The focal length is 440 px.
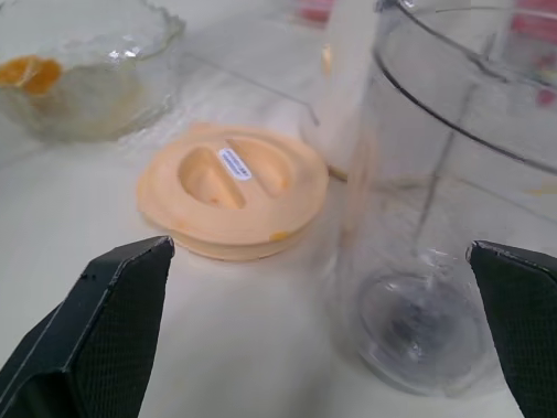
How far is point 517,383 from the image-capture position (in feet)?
0.274

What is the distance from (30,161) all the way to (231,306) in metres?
0.212

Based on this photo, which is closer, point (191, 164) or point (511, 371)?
point (511, 371)

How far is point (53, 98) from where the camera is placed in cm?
32.5

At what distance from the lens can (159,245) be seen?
0.308ft

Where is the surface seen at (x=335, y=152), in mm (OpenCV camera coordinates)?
(43, -42, 332)

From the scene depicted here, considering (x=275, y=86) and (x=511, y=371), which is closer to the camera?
(x=511, y=371)

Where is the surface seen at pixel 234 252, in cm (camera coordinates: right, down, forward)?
(-2.8, 2.8, 27.9)

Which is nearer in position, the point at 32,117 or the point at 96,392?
the point at 96,392

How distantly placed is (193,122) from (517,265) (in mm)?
351

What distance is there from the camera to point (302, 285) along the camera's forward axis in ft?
0.891

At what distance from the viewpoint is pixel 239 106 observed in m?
0.429

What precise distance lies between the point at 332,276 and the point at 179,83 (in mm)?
279

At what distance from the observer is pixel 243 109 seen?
426 millimetres

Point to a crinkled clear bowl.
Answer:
(116, 49)

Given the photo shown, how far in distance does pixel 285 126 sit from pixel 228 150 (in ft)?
0.306

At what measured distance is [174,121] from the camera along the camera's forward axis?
39.9cm

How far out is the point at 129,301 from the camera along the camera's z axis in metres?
0.073
